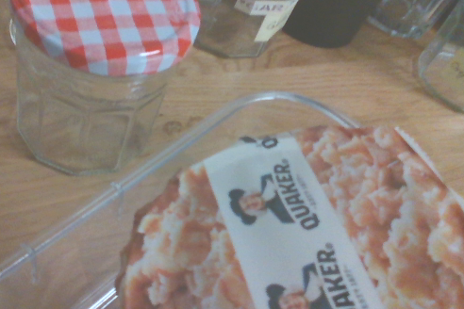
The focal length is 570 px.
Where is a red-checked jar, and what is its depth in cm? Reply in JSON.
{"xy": [100, 53], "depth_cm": 23.3}
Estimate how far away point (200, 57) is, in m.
0.399
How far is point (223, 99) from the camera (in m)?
0.379
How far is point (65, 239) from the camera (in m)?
0.286
